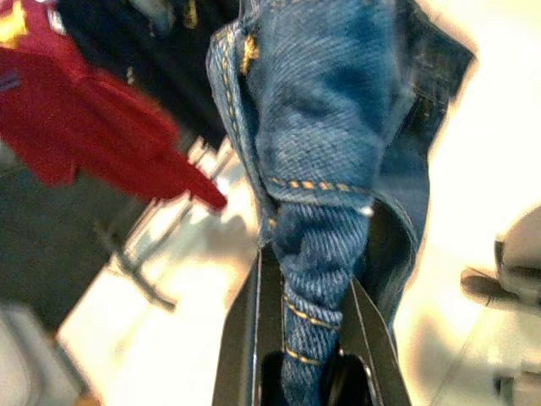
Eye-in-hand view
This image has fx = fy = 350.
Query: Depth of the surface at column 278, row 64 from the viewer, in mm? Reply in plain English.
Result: Along the camera's viewing axis, the surface at column 278, row 64 is 73 millimetres out.
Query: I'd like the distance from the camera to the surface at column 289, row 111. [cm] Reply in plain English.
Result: The camera sees the surface at column 289, row 111 at a depth of 7.2 centimetres.
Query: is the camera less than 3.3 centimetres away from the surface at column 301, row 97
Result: no
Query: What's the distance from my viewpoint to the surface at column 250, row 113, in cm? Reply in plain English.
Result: In this image, the depth of the surface at column 250, row 113 is roughly 9.2 centimetres.
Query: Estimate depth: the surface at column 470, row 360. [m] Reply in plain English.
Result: Measured from the camera, the surface at column 470, row 360 is 0.746 metres away.
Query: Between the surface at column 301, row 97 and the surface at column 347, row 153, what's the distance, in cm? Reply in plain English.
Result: The distance from the surface at column 301, row 97 to the surface at column 347, row 153 is 1.5 centimetres.
